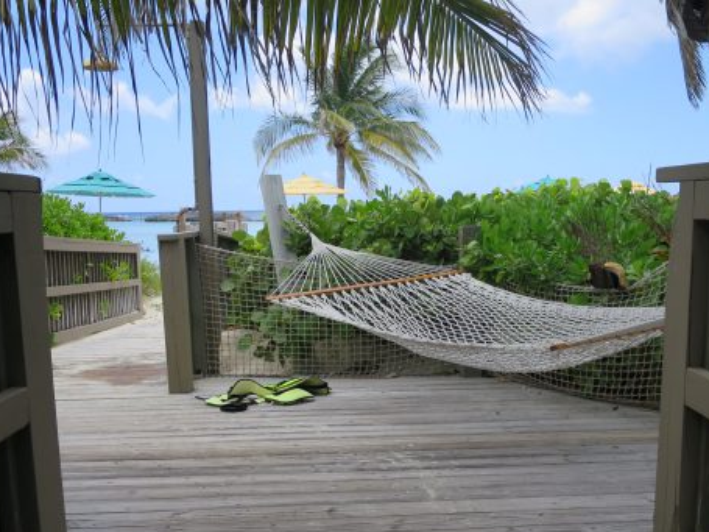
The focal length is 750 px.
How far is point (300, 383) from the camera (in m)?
3.393
